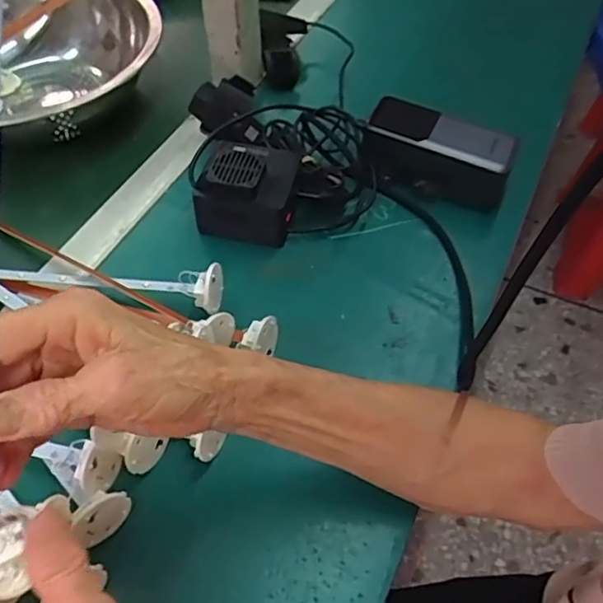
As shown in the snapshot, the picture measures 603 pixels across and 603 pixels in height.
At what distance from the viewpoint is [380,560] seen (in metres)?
0.361

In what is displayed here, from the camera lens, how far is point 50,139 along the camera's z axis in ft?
1.897

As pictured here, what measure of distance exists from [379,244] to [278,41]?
0.287 metres

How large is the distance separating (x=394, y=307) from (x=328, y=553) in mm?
194

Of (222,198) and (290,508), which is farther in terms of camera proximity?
(222,198)

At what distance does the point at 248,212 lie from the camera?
48.6 centimetres

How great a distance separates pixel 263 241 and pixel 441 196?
166 mm

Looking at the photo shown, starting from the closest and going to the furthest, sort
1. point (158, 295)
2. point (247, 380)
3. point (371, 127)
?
point (247, 380)
point (158, 295)
point (371, 127)

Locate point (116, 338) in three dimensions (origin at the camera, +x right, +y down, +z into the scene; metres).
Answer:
(-0.080, 0.016, 0.263)

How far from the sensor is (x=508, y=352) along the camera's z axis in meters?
1.363

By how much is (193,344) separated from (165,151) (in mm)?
353

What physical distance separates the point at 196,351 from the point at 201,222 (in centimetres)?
25.2

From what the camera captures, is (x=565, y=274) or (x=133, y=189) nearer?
(x=133, y=189)

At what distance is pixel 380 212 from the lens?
0.537m

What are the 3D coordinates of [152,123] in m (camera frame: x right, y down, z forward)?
(-0.150, -0.179, 0.610)

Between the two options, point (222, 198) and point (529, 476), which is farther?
point (222, 198)

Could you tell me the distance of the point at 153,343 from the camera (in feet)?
0.878

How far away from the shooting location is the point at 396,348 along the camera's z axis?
45.4 cm

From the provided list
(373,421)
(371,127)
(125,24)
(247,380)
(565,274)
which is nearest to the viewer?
(247,380)

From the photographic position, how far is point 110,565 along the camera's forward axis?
0.345 meters

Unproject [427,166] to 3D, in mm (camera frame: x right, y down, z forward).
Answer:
(110, -117, 528)

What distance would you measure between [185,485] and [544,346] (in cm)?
117.2

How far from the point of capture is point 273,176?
0.501 m
